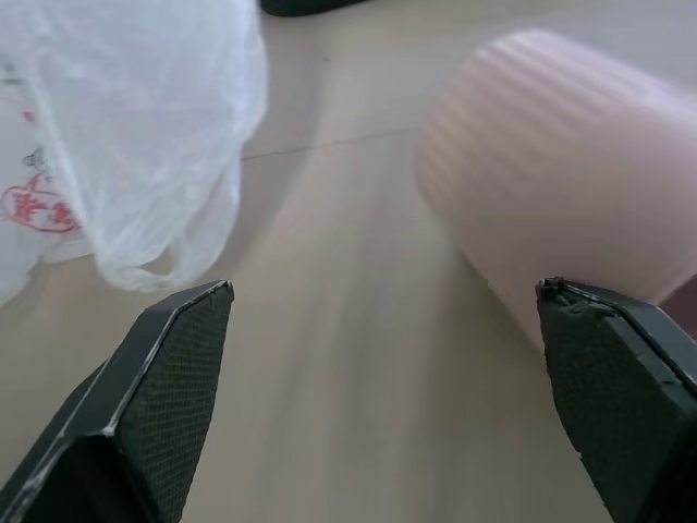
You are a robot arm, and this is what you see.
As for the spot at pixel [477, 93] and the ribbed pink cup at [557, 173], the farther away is the spot at pixel [477, 93].
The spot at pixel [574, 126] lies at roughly 102 mm from the camera.
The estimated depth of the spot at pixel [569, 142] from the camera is 102 mm.
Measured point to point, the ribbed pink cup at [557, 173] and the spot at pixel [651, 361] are 54 mm apart.
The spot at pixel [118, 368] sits 62 mm from the camera.
